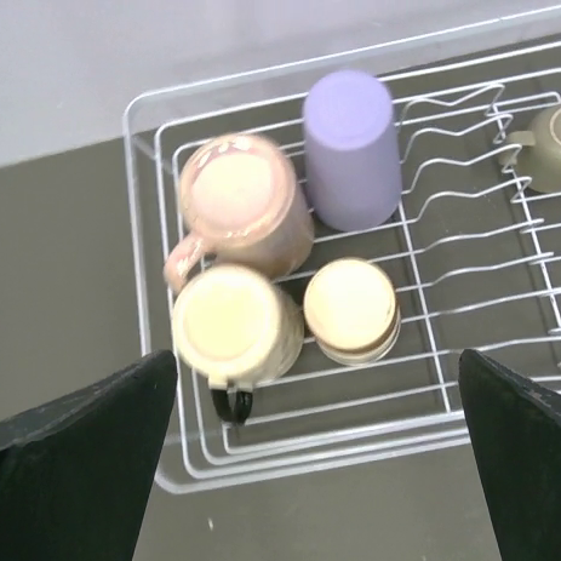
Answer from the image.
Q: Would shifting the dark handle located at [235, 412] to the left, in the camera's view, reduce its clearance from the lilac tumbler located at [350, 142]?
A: no
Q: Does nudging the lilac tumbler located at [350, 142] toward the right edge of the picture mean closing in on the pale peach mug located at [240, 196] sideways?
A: no
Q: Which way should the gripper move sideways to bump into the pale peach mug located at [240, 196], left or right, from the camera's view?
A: left
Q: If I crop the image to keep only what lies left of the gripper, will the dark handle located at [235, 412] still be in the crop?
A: yes
